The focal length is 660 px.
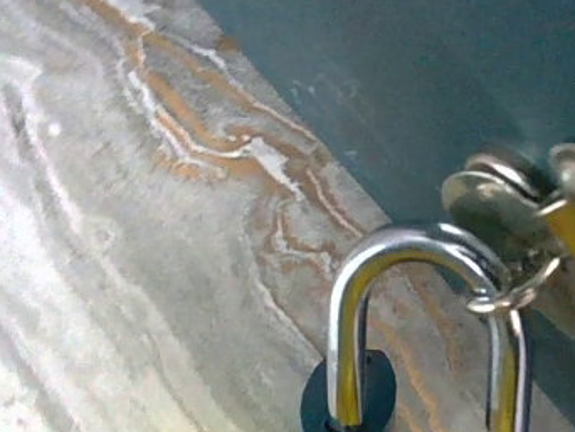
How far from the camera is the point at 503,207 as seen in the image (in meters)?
0.065

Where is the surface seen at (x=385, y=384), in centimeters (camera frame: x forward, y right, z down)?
(8.1, 1.2, 2.1)

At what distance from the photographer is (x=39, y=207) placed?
3.88 inches

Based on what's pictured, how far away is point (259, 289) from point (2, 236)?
3.8cm

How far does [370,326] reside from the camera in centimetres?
10.2

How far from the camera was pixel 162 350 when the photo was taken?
0.099 metres

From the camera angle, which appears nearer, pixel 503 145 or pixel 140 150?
pixel 503 145

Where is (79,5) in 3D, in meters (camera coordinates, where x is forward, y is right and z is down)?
(0.101, -0.031, -0.031)

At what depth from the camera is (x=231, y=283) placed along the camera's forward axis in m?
0.100

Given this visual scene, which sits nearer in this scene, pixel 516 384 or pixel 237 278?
pixel 516 384

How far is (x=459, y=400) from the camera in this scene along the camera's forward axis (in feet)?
0.335

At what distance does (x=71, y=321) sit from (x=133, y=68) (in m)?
0.039

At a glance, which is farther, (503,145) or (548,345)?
(548,345)

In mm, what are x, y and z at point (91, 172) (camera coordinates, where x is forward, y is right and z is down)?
(100, -29, -6)

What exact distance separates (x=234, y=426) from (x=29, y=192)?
4.6 centimetres

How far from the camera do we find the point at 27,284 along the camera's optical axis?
9.8 cm

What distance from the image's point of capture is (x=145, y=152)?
0.101 metres

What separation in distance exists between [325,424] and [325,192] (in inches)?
1.50

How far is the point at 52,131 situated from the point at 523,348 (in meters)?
0.072

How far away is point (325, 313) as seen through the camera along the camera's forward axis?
0.331 feet
